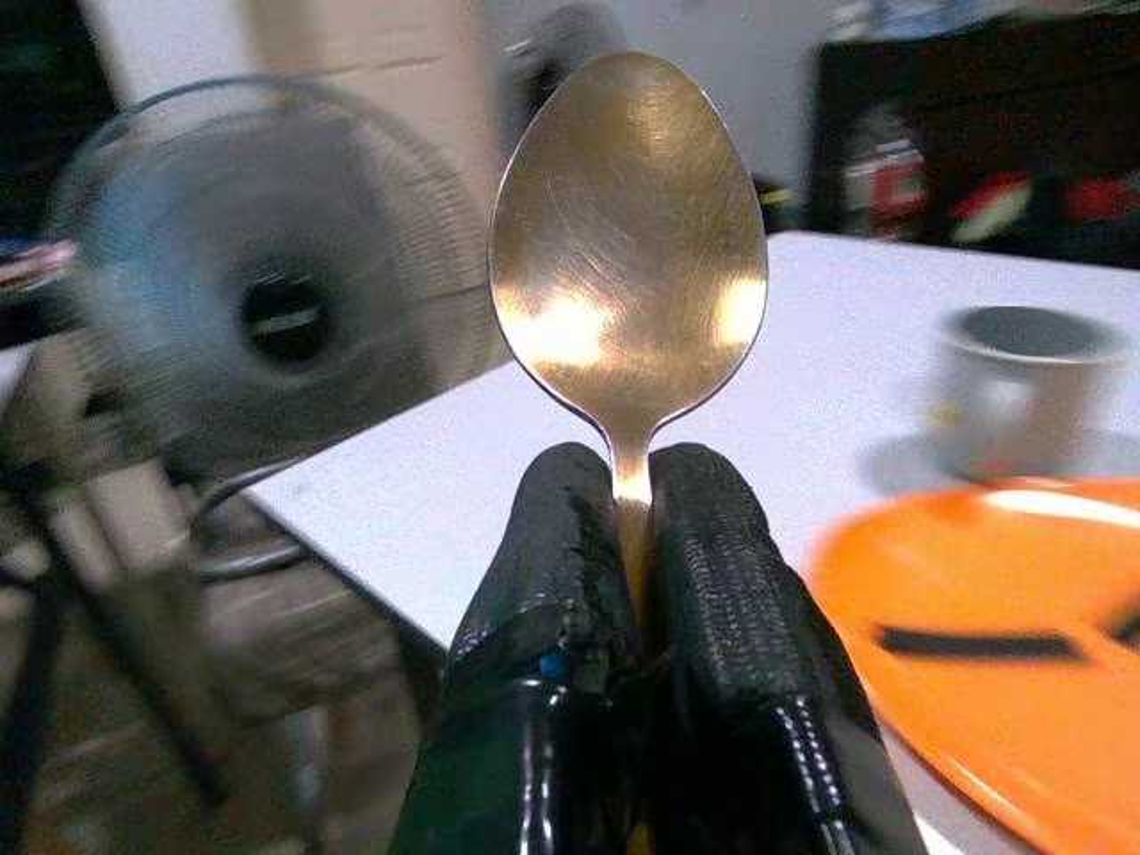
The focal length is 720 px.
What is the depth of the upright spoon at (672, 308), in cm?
11.3
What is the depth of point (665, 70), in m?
0.115
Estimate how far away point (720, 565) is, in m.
0.068
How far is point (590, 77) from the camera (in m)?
0.113
